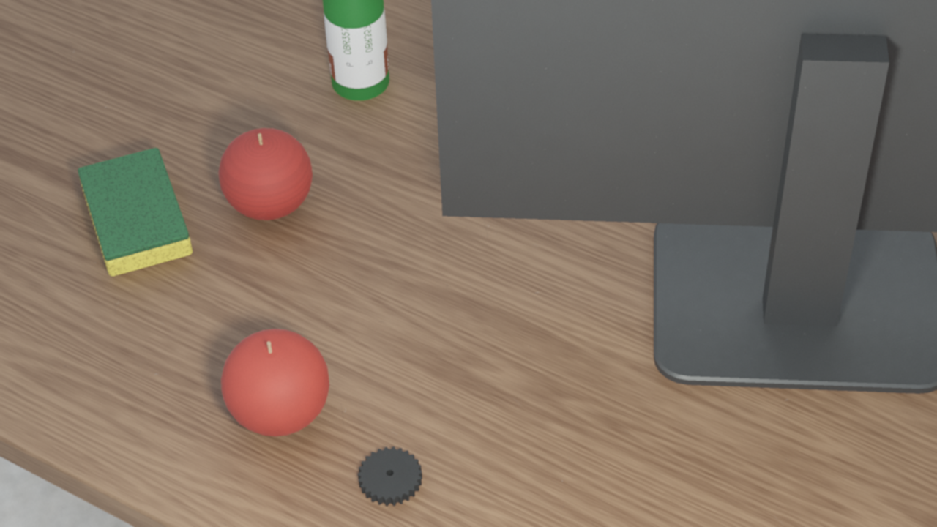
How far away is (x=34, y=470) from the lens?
1383 millimetres

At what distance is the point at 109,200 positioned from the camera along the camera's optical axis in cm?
149.6

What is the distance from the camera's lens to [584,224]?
1.500 metres

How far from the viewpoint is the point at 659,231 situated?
1.480 metres

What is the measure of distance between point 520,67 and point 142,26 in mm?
520

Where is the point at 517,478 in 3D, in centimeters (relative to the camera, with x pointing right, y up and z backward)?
(3.5, -15.4, -134.2)

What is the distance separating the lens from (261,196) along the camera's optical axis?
1466 mm

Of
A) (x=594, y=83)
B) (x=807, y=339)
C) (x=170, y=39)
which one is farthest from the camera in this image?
(x=170, y=39)

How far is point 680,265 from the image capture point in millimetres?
1457

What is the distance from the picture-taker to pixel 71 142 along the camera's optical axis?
1.575m

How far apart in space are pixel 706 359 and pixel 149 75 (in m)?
0.560

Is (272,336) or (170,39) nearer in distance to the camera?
(272,336)

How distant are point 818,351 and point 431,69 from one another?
17.16 inches

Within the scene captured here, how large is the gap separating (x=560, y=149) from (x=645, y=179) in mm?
67

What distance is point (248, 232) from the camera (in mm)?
1503

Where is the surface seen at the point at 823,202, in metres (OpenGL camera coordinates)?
(0.248, 0.043, -1.312)
